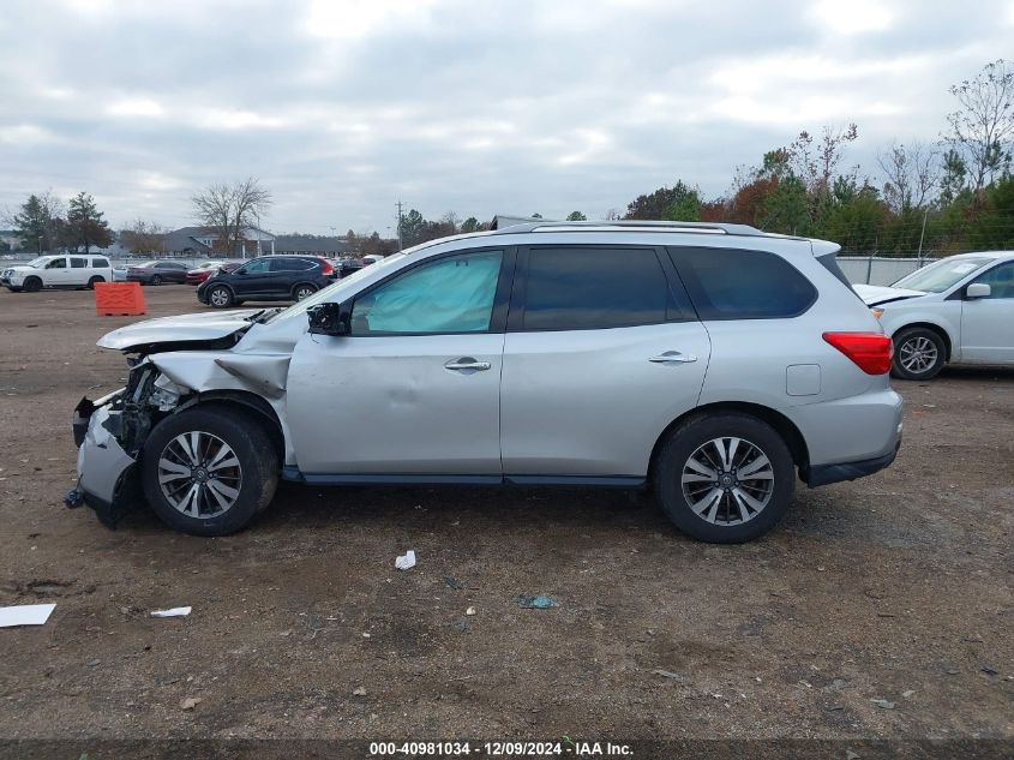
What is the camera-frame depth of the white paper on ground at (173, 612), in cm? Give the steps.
Edge pixels: (151, 614), (191, 611)
Real size parallel to the image plane ≈ 19.8 cm
Size in the image = √((191 - 151)² + (614 - 611)²) = 40 px
Focal length ≈ 760 px
Depth = focal length · real size / size in the image = 760 · 19.8 / 40 = 376.2 cm
